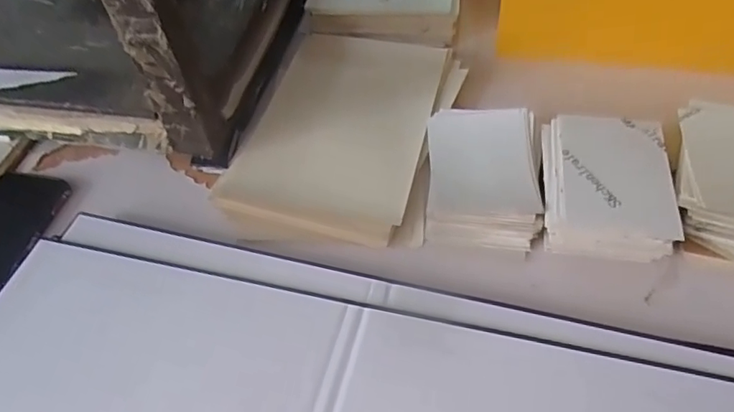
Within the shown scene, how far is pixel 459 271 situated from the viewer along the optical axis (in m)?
0.452

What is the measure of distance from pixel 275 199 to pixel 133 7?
7.51 inches

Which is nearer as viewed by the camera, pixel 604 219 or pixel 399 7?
pixel 604 219

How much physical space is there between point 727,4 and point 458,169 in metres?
0.310

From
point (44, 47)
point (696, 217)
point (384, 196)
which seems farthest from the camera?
point (44, 47)

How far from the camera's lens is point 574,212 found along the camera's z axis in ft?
1.361

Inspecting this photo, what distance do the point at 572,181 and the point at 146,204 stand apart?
36.5 cm

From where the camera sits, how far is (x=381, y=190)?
1.637 ft

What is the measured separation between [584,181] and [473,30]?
0.919ft

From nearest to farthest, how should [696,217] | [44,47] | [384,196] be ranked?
1. [696,217]
2. [384,196]
3. [44,47]

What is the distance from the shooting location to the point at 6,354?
42.1cm

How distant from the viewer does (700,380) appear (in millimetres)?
367

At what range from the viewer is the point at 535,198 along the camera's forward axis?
1.446 ft

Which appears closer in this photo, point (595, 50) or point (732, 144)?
point (732, 144)

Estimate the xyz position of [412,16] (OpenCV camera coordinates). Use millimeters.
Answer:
(49, -205, 614)

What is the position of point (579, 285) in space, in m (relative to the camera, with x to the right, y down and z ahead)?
(0.163, 0.061, 0.437)

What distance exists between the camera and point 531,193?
0.444 m

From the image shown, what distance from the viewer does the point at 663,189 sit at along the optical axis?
0.422 meters

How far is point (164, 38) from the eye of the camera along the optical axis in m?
0.416

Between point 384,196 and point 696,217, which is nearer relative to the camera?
point 696,217

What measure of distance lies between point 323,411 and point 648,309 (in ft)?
0.824

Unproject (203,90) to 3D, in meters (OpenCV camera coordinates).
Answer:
(-0.137, -0.097, 0.476)

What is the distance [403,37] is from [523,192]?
26.2 centimetres
